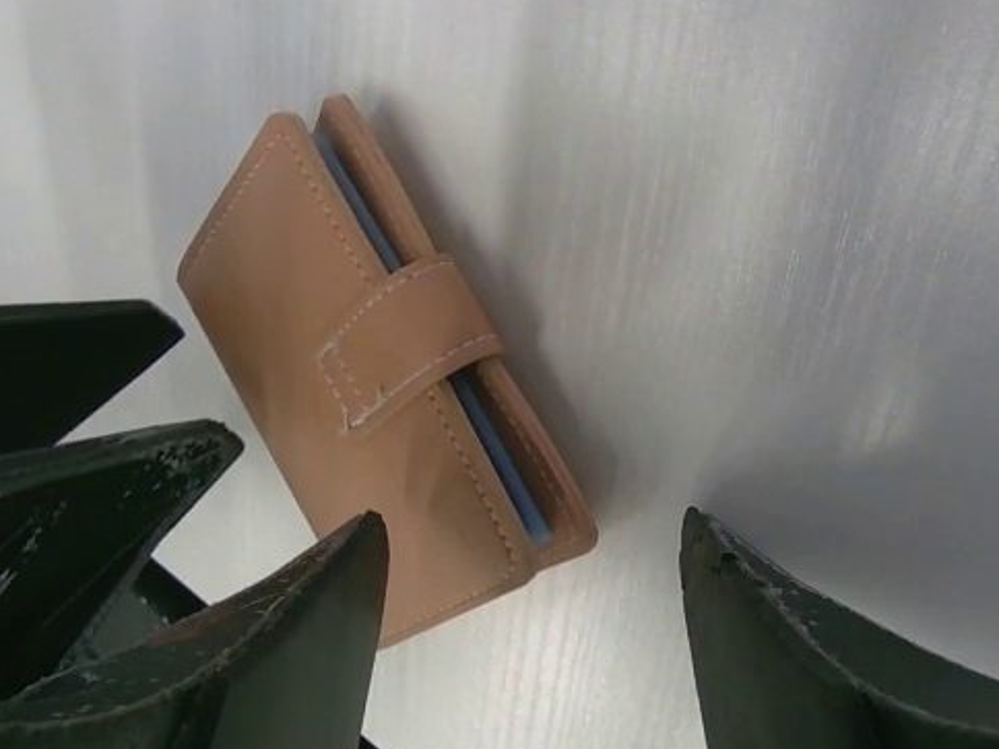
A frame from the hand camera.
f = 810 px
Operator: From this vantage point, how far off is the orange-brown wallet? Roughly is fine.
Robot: Looking through the camera, the orange-brown wallet is about 16 cm away.
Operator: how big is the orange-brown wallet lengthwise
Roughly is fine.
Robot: The estimated length of the orange-brown wallet is 10 cm.
